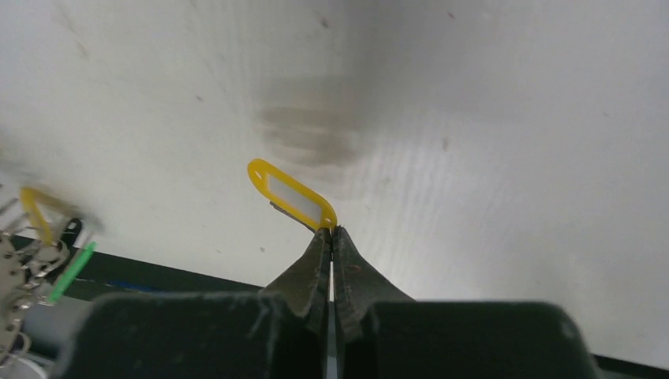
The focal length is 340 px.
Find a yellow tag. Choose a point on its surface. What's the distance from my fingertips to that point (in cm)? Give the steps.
Where the fingertips would meet: pixel (332, 233), depth: about 14.9 cm
Yellow tag: pixel (305, 205), depth: about 15.0 cm
Ahead = object depth - fingertip depth = 15.0 - 14.9 = 0.1 cm
Right of the fingertips: about -1.2 cm
Down from the fingertips: about -1.2 cm
Straight-line distance = sqrt(ahead^2 + right^2 + down^2) = sqrt(0.1^2 + (-1.2)^2 + (-1.2)^2) = 1.7 cm
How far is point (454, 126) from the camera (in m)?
0.145
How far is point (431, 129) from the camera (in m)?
0.148
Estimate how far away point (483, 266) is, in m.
0.205
